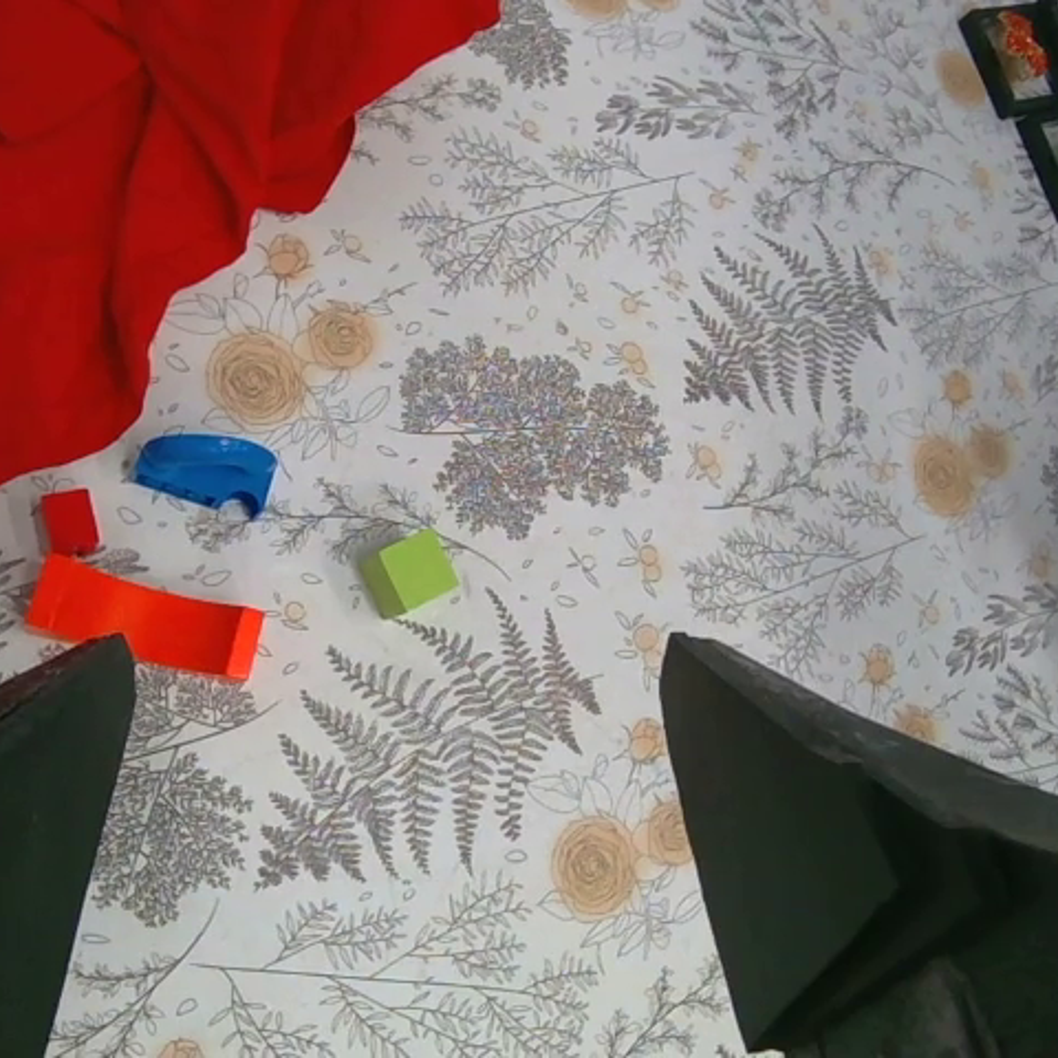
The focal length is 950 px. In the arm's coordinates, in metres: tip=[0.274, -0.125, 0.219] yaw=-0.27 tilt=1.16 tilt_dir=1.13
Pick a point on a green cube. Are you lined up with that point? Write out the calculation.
Green cube: pixel (411, 571)
Going straight down, the gripper lands at: (193, 729)
Error right in the image ~ 0.072 m
Error up in the image ~ 0.057 m
Image right, in the arm's axes = (cos(yaw), sin(yaw)) = (cos(-0.27), sin(-0.27)) = (0.964, -0.267)
Image up, in the arm's axes = (-sin(yaw), cos(yaw)) = (0.267, 0.964)
Move = error right * image right + error up * image up = 0.072 * (0.964, -0.267) + 0.057 * (0.267, 0.964) = (0.085, 0.036) m
Goal = tip + move = (0.274, -0.125) + (0.085, 0.036) = (0.359, -0.089) m
Length of the move = sqrt(0.085**2 + 0.036**2) = 0.092 m
Lined up (within 0.02 m)? 0.092 >= 0.02, so no
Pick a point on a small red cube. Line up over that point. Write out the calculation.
Small red cube: pixel (69, 521)
Going straight down, the gripper lands at: (193, 729)
Error right in the image ~ -0.049 m
Error up in the image ~ 0.067 m
Image right, in the arm's axes = (cos(yaw), sin(yaw)) = (cos(-0.27), sin(-0.27)) = (0.964, -0.267)
Image up, in the arm's axes = (-sin(yaw), cos(yaw)) = (0.267, 0.964)
Move = error right * image right + error up * image up = -0.049 * (0.964, -0.267) + 0.067 * (0.267, 0.964) = (-0.029, 0.078) m
Goal = tip + move = (0.274, -0.125) + (-0.029, 0.078) = (0.245, -0.047) m
Length of the move = sqrt((-0.029)**2 + 0.078**2) = 0.083 m
Lined up before the move (within 0.02 m)? 0.083 >= 0.02, so no
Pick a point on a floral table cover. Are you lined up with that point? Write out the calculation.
Floral table cover: pixel (880, 419)
Going straight down, the gripper lands at: (193, 729)
Error right in the image ~ 0.342 m
Error up in the image ~ 0.164 m
Image right, in the arm's axes = (cos(yaw), sin(yaw)) = (cos(-0.27), sin(-0.27)) = (0.964, -0.267)
Image up, in the arm's axes = (-sin(yaw), cos(yaw)) = (0.267, 0.964)
Move = error right * image right + error up * image up = 0.342 * (0.964, -0.267) + 0.164 * (0.267, 0.964) = (0.373, 0.067) m
Goal = tip + move = (0.274, -0.125) + (0.373, 0.067) = (0.647, -0.058) m
Length of the move = sqrt(0.373**2 + 0.067**2) = 0.379 m
Lined up (within 0.02 m)? 0.379 >= 0.02, so no
